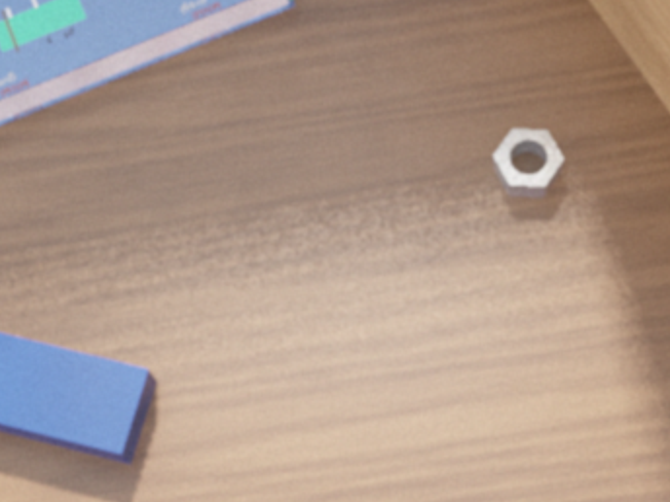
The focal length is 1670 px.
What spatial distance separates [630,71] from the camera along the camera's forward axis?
2.405ft

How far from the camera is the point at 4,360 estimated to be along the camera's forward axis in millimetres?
692

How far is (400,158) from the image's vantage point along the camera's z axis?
728 millimetres

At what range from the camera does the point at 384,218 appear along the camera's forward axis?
28.33 inches
